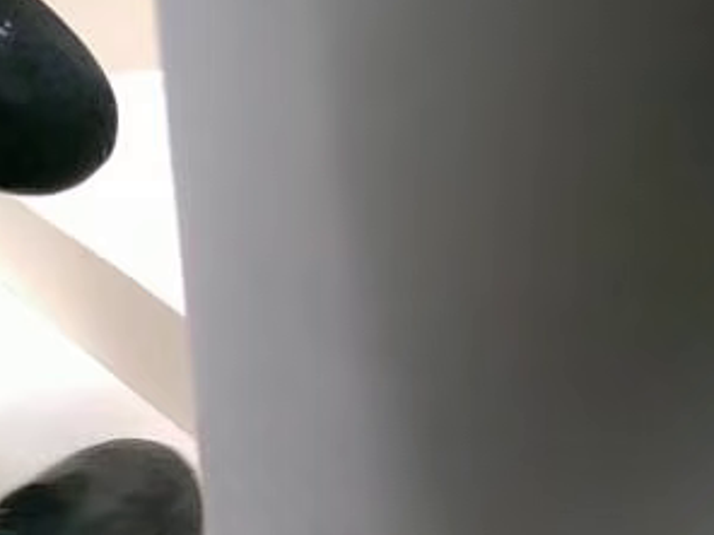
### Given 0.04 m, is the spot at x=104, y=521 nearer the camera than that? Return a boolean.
false

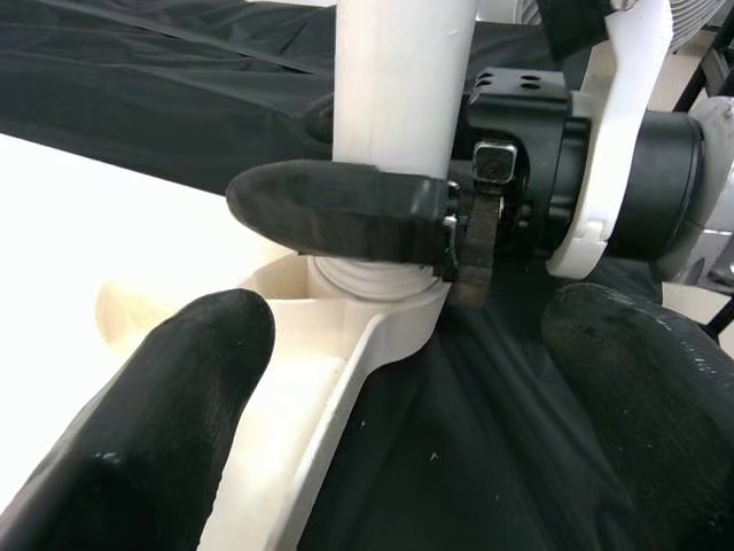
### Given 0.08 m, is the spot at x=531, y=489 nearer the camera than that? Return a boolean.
false

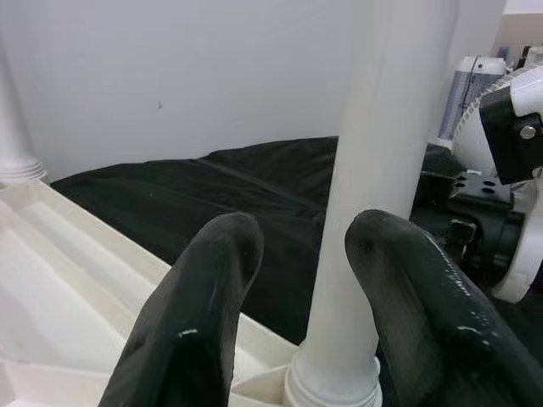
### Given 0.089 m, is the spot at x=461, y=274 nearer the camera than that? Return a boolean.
true

